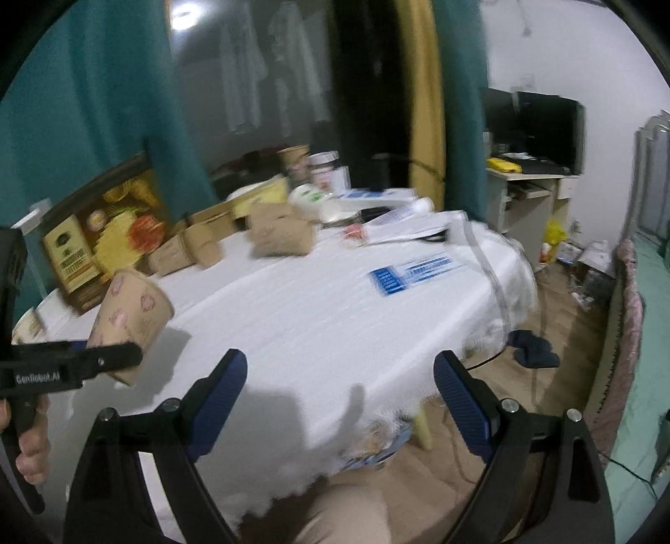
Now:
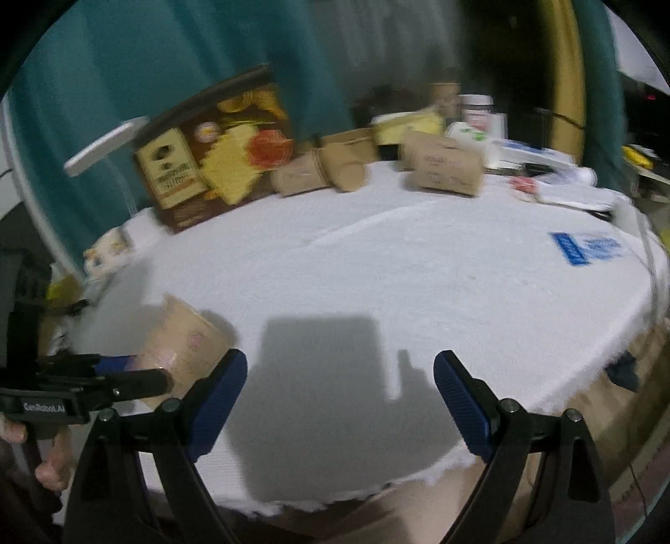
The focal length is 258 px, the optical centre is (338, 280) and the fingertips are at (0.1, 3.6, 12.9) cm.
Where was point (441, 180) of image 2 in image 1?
[276, 246]
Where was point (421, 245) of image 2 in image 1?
[257, 305]
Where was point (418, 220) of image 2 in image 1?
[258, 285]
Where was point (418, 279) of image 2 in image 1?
[250, 334]
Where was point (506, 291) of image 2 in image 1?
[318, 332]
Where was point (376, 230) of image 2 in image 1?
[224, 299]
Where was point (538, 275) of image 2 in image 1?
[351, 312]
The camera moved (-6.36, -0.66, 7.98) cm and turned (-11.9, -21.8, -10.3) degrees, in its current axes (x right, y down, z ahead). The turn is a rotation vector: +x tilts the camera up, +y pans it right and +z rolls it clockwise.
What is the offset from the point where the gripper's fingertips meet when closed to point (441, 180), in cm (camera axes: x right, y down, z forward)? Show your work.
In image 1: (276, 246)
Lens distortion: too large to triangulate
Depth by eye ≈ 29.5 cm
Right of the camera ≈ 13.3 cm
Down from the camera ≈ -12.8 cm
Offset = (right, down, depth) - fingertips = (13.3, -12.8, 29.5) - (0.1, 3.6, 12.9) = (13.2, -16.4, 16.6) cm
Between the fingers? no
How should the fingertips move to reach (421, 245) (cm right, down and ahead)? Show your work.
In image 1: (257, 305)
Lens distortion: too large to triangulate
Depth by eye ≈ 25.3 cm
Right of the camera ≈ 8.5 cm
Down from the camera ≈ -3.6 cm
Offset = (right, down, depth) - fingertips = (8.5, -3.6, 25.3) - (0.1, 3.6, 12.9) = (8.4, -7.2, 12.4) cm
Between the fingers? no
